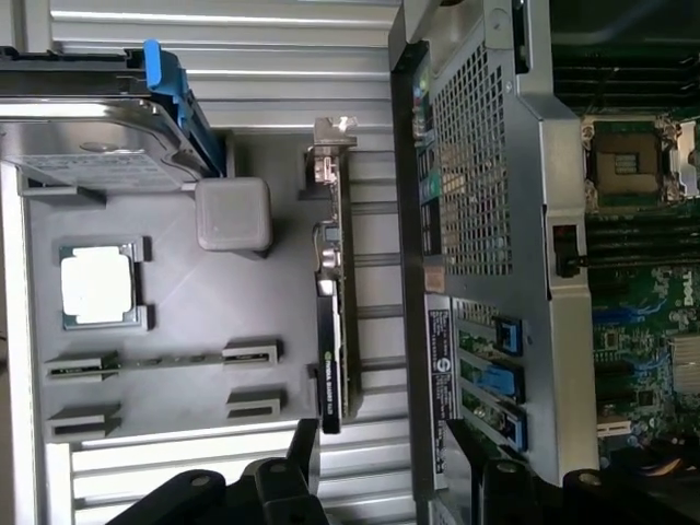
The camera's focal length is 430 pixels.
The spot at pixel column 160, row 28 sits 30.8 cm from the camera.
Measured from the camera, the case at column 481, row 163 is 20.9 cm away.
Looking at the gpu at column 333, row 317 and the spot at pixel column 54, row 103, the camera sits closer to the spot at pixel column 54, row 103.
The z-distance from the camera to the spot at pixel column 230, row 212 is 17.0 cm.
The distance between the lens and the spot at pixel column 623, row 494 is 8.5 cm.
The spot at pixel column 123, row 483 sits 30.5 cm from the camera.
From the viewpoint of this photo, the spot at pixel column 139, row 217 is 29.6 cm away.
